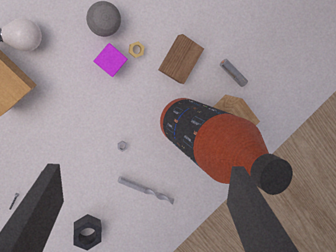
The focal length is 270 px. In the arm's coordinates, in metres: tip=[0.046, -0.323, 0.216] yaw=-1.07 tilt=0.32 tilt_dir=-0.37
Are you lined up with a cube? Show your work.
Cube: at (110, 60)
Going straight down, the gripper lands at: (102, 104)
Error right in the image ≈ 0.007 m
Error up in the image ≈ 0.061 m
Image right, in the arm's axes = (cos(yaw), sin(yaw)) = (cos(-1.07), sin(-1.07)) = (0.480, -0.877)
Image up, in the arm's axes = (-sin(yaw), cos(yaw)) = (0.877, 0.480)
Move = error right · image right + error up · image up = 0.007 · (0.480, -0.877) + 0.061 · (0.877, 0.480) = (0.057, 0.023) m
Target = tip + move = (0.046, -0.323) + (0.057, 0.023) = (0.103, -0.300) m
Length of the move = √(0.057² + 0.023²) = 0.061 m
Lined up (within 0.02 m)? 0.061 ≥ 0.02, so no
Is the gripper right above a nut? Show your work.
Nut: at (123, 148)
Going straight down, the gripper lands at: (102, 104)
Error right in the image ≈ 0.029 m
Error up in the image ≈ -0.065 m
Image right, in the arm's axes = (cos(yaw), sin(yaw)) = (cos(-1.07), sin(-1.07)) = (0.480, -0.877)
Image up, in the arm's axes = (-sin(yaw), cos(yaw)) = (0.877, 0.480)
Move = error right · image right + error up · image up = 0.029 · (0.480, -0.877) + (-0.065) · (0.877, 0.480) = (-0.043, -0.057) m
Target = tip + move = (0.046, -0.323) + (-0.043, -0.057) = (0.003, -0.380) m
Length of the move = √((-0.043)² + (-0.057)²) = 0.071 m
Lined up (within 0.02 m)? 0.071 ≥ 0.02, so no
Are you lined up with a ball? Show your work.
Ball: at (103, 18)
Going straight down, the gripper lands at: (102, 104)
Error right in the image ≈ -0.002 m
Error up in the image ≈ 0.108 m
Image right, in the arm's axes = (cos(yaw), sin(yaw)) = (cos(-1.07), sin(-1.07)) = (0.480, -0.877)
Image up, in the arm's axes = (-sin(yaw), cos(yaw)) = (0.877, 0.480)
Move = error right · image right + error up · image up = -0.002 · (0.480, -0.877) + 0.108 · (0.877, 0.480) = (0.094, 0.054) m
Target = tip + move = (0.046, -0.323) + (0.094, 0.054) = (0.140, -0.269) m
Length of the move = √(0.094² + 0.054²) = 0.108 m
Lined up (within 0.02 m)? 0.108 ≥ 0.02, so no
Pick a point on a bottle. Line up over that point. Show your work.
Bottle: at (223, 144)
Going straight down, the gripper lands at: (102, 104)
Error right in the image ≈ 0.097 m
Error up in the image ≈ -0.013 m
Image right, in the arm's axes = (cos(yaw), sin(yaw)) = (cos(-1.07), sin(-1.07)) = (0.480, -0.877)
Image up, in the arm's axes = (-sin(yaw), cos(yaw)) = (0.877, 0.480)
Move = error right · image right + error up · image up = 0.097 · (0.480, -0.877) + (-0.013) · (0.877, 0.480) = (0.035, -0.091) m
Target = tip + move = (0.046, -0.323) + (0.035, -0.091) = (0.081, -0.414) m
Length of the move = √(0.035² + (-0.091)²) = 0.097 m
Lined up to begin with (within 0.02 m)? 0.097 ≥ 0.02, so no
